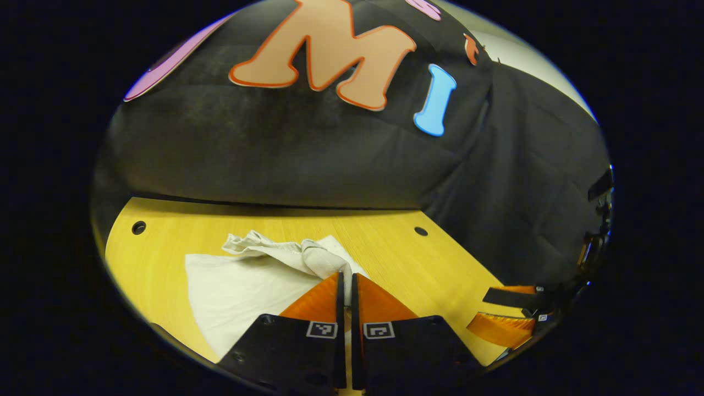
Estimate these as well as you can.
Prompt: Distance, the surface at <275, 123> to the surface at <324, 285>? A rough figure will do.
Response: The surface at <275, 123> and the surface at <324, 285> sit about 28 cm from each other.

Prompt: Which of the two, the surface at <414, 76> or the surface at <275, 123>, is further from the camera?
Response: Comparing how far the surface at <414, 76> and the surface at <275, 123> are from the camera, the farther is the surface at <414, 76>.

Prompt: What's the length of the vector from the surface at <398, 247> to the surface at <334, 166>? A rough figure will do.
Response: The Euclidean distance from the surface at <398, 247> to the surface at <334, 166> measures 27 cm.

